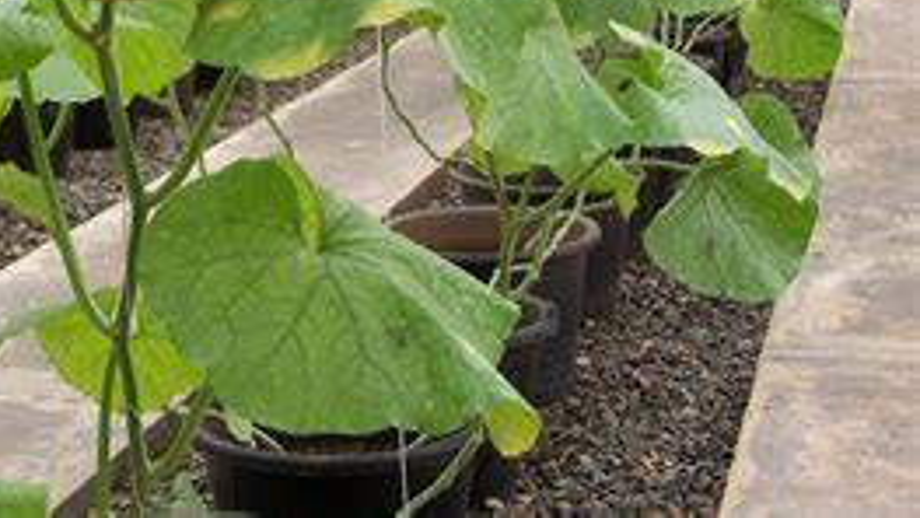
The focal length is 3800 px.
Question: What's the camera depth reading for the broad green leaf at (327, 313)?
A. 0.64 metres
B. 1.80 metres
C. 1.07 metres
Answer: B

